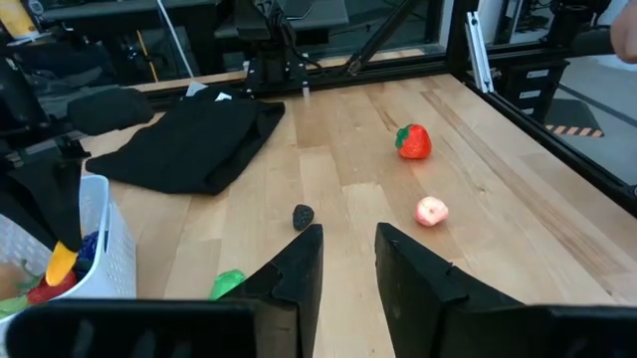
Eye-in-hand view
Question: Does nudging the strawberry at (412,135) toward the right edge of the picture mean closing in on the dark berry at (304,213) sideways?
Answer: No

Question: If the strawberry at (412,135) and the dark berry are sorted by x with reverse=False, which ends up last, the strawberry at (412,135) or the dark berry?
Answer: The strawberry

